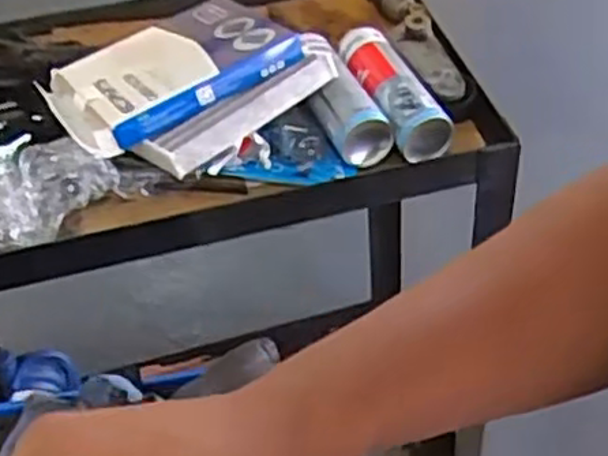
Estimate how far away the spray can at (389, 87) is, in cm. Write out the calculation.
Edge pixels: (357, 27), (438, 158)
True size ~ 18.2 cm
Size in the image = sqrt((438 - 357)**2 + (158 - 27)**2) = 154 px
Focal length ~ 840 px
Depth = focal length * true size / size in the image = 840 * 18.2 / 154 = 99.3 cm
